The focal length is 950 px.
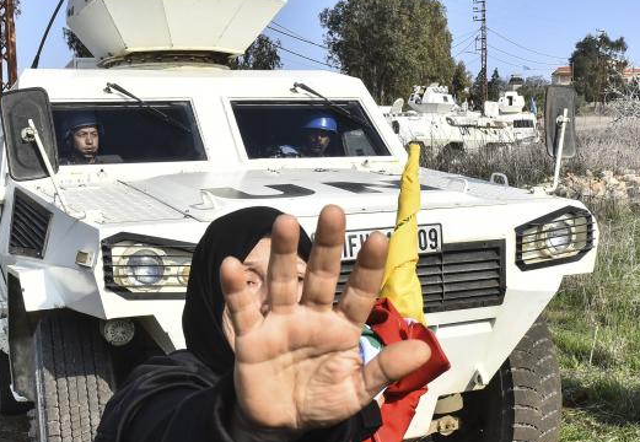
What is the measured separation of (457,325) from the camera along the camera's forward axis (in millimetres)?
3434

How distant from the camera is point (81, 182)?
4.30m

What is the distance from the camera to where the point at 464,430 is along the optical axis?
424cm

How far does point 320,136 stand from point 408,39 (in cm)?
3043

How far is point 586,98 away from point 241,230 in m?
50.8

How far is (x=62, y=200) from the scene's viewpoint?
351 cm

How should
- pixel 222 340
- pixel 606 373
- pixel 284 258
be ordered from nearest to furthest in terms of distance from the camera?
pixel 284 258 < pixel 222 340 < pixel 606 373

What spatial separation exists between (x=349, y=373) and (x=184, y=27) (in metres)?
4.77

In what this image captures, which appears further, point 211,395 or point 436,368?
point 436,368

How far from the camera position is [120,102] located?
4.64 metres

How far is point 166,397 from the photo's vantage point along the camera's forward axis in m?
1.25

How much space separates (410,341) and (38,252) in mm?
2961

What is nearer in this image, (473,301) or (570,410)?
(473,301)

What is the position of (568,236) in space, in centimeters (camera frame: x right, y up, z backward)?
(96, -6, -362)

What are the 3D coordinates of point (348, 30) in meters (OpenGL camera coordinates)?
(1.06, 6.98, -34.98)

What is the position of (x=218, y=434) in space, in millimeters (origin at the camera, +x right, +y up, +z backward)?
(-106, -222, -992)

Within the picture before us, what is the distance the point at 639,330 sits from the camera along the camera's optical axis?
20.1ft

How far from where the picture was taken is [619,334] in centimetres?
614

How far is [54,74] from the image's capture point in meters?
4.72

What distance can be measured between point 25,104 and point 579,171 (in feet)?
35.8

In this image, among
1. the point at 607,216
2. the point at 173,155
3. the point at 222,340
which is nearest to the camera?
the point at 222,340

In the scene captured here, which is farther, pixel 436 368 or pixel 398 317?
pixel 398 317

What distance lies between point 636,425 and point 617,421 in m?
0.14
